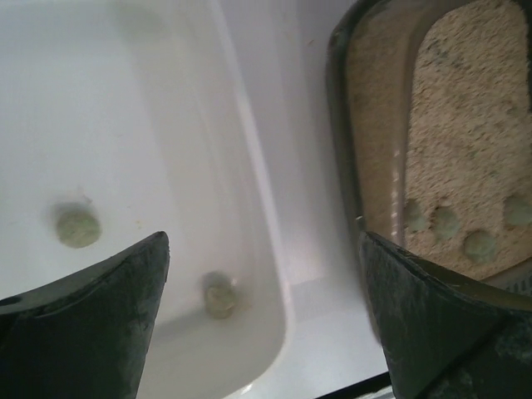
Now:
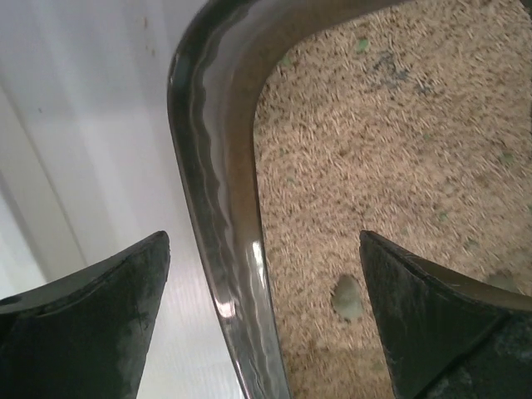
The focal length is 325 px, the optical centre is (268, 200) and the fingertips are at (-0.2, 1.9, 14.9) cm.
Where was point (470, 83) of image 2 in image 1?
[489, 59]
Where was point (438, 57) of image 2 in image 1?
[468, 42]
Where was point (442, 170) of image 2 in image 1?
[473, 121]
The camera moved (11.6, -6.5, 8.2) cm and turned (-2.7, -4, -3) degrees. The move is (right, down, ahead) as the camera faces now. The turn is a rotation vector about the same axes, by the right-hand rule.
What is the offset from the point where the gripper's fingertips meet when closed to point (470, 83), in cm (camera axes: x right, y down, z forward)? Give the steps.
In image 1: (489, 59)
Lens distortion: small
With the camera's turn undone = (489, 59) rotated by (2.7, 4, 3) degrees = (538, 46)
Disparity in x = 538 - 470 = 68 px
Pixels from centre = 538 - 268 = 270 px
Depth = (focal length * move right - pixels from centre * move ahead) / disparity = (325 * 11.6 - 270 * 8.2) / 68 = (3770 - 2214) / 68 = 1556 / 68 = 22.9 cm
Right of the camera: about 14.5 cm
Down from the camera: about -8.3 cm
Offset = (right, down, depth) - fingertips = (14.5, -8.3, 22.9) - (-0.2, 1.9, 14.9) = (14.7, -10.2, 8.0) cm
Between the fingers? no
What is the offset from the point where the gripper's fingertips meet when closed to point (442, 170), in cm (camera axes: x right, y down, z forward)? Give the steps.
In image 1: (473, 121)
Lens distortion: small
With the camera's turn undone = (473, 121) rotated by (2.7, 4, 3) degrees = (514, 112)
Disparity in x = 514 - 442 = 72 px
Pixels from centre = 514 - 268 = 246 px
Depth = (focal length * move right - pixels from centre * move ahead) / disparity = (325 * 11.6 - 246 * 8.2) / 72 = (3770 - 2017.2) / 72 = 1752.8 / 72 = 24.3 cm
Right of the camera: about 13.2 cm
Down from the camera: about -2.2 cm
Offset = (right, down, depth) - fingertips = (13.2, -2.2, 24.3) - (-0.2, 1.9, 14.9) = (13.4, -4.1, 9.4) cm
Between the fingers? no
